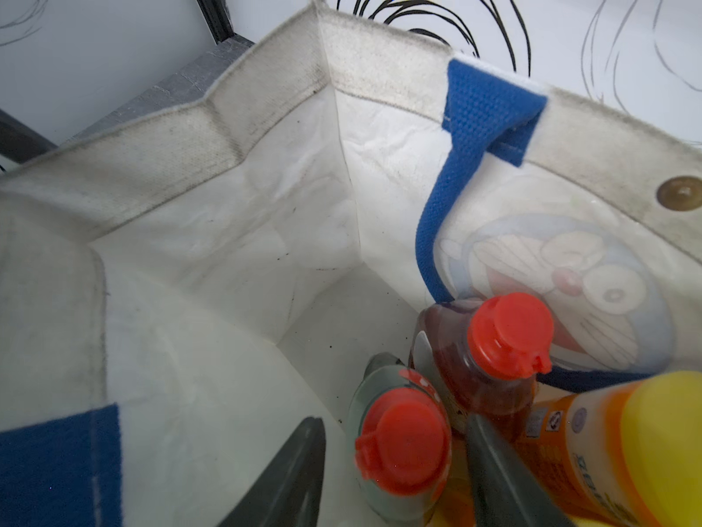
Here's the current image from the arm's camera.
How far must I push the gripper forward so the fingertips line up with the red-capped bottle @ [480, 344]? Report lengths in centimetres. 2.6
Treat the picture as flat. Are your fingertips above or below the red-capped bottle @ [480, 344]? below
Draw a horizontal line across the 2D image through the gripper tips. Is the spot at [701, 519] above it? no
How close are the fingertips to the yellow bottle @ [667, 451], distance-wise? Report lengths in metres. 0.086
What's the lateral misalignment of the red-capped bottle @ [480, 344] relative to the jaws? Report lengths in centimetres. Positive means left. -3.2
